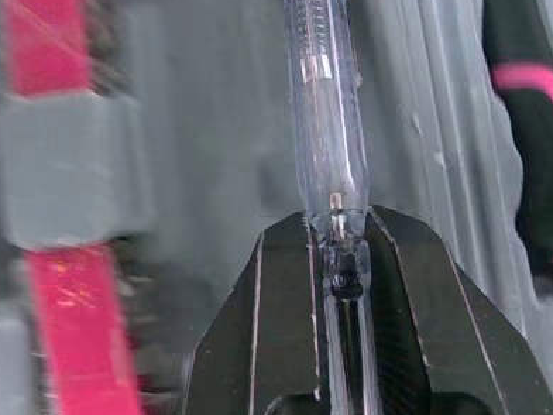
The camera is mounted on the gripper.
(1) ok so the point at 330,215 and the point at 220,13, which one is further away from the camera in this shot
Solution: the point at 220,13
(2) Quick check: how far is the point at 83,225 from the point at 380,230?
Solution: 0.054 meters
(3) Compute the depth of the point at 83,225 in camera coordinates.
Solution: 0.101 meters
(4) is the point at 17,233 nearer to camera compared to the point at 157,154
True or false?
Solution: true
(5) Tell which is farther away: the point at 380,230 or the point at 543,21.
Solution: the point at 543,21
